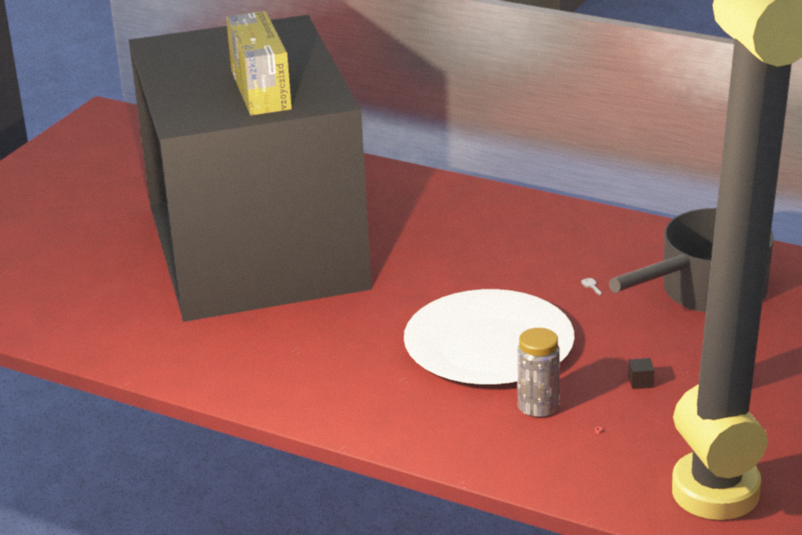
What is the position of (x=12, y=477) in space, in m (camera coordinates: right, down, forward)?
(-0.765, 0.414, 3.466)

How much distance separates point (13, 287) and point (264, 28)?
24.13 inches

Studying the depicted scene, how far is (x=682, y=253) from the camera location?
2.722 meters

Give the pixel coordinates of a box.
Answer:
(258,63)

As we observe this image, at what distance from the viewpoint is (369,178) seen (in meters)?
3.169

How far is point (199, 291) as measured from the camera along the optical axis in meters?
2.765

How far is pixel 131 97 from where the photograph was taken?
11.818 ft

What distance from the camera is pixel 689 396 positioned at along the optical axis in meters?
2.320

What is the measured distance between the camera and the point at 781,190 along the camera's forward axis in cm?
299.3

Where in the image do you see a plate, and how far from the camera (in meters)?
(480, 333), 2.717 meters

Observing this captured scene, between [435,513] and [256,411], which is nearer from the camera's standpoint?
[256,411]

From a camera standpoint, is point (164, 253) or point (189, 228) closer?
point (189, 228)

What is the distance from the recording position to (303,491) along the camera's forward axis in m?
3.395

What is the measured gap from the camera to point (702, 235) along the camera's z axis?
2.860 m

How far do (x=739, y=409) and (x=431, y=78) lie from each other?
1163mm

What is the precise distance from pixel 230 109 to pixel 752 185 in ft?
3.017

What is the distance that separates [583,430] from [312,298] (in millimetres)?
548

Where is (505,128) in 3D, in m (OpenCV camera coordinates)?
(0.191, -0.253, 3.200)

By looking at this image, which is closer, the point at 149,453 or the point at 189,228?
the point at 189,228
